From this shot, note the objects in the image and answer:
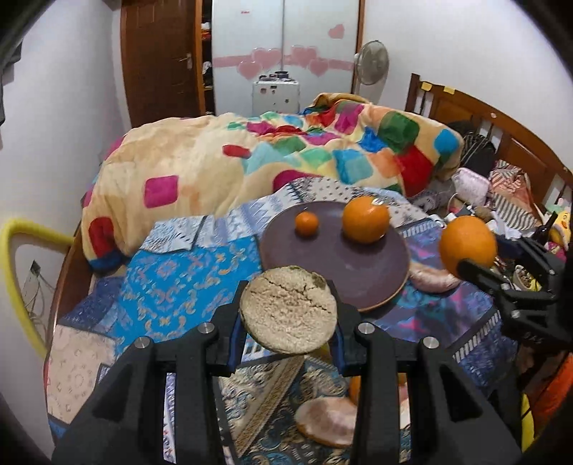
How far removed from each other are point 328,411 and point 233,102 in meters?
2.05

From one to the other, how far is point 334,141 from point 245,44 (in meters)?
1.55

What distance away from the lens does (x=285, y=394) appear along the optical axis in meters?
0.16

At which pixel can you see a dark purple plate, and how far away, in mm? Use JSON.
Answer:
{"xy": [357, 272], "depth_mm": 257}

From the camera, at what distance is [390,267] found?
0.831 ft

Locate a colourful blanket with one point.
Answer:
(286, 157)

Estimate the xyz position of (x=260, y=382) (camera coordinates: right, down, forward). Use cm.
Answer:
(-2.4, 13.9, 16.5)

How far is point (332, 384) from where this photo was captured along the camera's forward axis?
163 mm

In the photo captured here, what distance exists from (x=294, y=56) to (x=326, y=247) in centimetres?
198.6

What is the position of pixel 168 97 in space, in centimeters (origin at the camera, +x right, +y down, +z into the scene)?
(-129.1, -144.5, 181.4)

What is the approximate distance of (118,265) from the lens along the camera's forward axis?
0.45 metres

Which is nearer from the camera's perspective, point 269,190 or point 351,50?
point 269,190

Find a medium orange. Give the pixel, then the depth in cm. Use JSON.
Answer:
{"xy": [365, 219], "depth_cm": 26.2}

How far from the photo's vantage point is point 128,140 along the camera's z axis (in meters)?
0.52

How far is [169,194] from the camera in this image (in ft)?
1.44

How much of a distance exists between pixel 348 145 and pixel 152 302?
661 mm

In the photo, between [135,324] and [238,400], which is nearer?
[238,400]

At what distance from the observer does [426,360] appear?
0.05 meters

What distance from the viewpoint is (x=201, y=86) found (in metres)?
1.46

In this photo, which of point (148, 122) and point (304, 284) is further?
point (148, 122)
